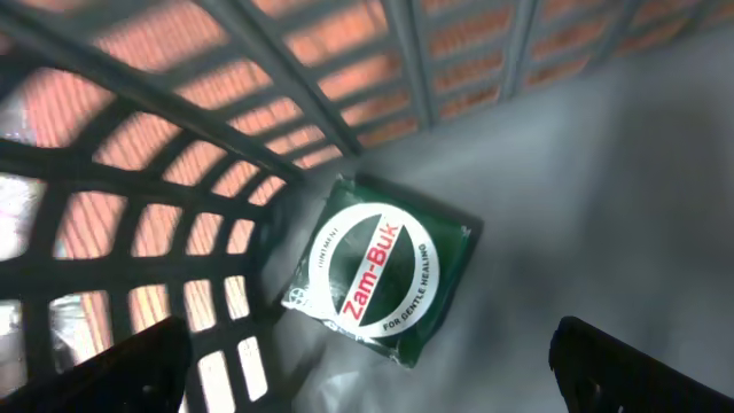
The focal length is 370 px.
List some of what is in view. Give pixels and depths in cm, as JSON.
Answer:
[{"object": "basket", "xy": [596, 172], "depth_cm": 16.6}, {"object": "green packet", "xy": [376, 285], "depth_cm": 15.9}]

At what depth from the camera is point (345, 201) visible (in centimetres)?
16.6

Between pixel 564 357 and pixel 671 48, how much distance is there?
157 mm

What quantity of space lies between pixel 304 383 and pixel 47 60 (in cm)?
16.4

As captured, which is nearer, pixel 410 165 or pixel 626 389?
pixel 626 389

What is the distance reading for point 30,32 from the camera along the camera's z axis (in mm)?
77

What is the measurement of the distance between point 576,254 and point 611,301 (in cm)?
2.4

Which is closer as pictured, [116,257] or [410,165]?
[116,257]

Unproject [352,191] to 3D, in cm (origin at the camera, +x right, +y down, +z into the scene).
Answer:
(-0.8, -0.7, 16.6)

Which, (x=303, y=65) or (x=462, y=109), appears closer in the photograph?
(x=303, y=65)

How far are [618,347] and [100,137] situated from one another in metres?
0.137

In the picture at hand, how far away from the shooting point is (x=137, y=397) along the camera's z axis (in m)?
0.075

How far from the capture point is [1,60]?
7.8 cm

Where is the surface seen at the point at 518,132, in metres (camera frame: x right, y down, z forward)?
(0.070, -0.035, 0.175)

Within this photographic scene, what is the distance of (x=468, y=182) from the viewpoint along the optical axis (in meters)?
0.178

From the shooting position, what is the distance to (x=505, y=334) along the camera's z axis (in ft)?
0.546

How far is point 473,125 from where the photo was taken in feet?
0.587

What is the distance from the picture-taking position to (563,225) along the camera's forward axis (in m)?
0.167
